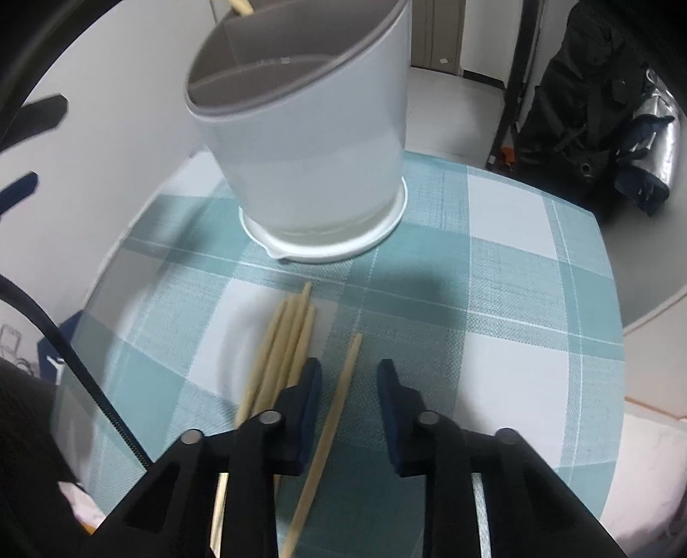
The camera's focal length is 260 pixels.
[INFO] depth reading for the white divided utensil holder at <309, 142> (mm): 86
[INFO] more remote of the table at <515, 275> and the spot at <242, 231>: spot at <242, 231>
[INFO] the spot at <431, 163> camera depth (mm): 204
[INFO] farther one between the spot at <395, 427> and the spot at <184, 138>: spot at <184, 138>
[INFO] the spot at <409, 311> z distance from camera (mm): 143
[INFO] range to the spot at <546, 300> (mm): 139
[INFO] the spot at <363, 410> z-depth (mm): 121
